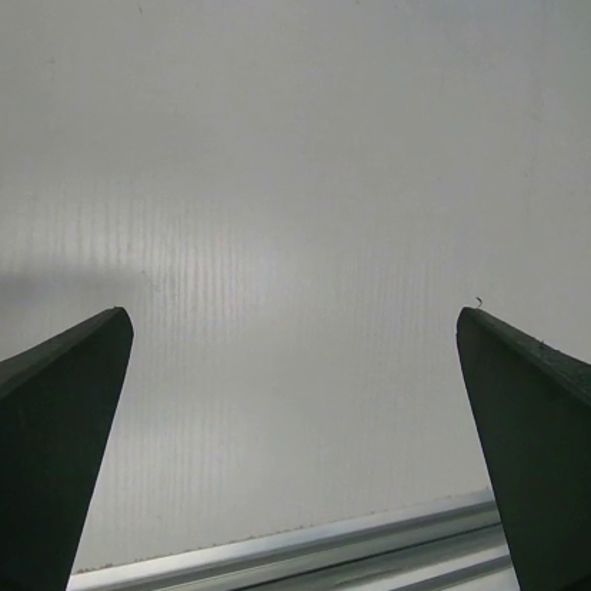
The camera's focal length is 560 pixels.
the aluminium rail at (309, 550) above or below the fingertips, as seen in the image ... below
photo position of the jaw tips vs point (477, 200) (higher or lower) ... lower
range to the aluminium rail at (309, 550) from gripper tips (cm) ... 23
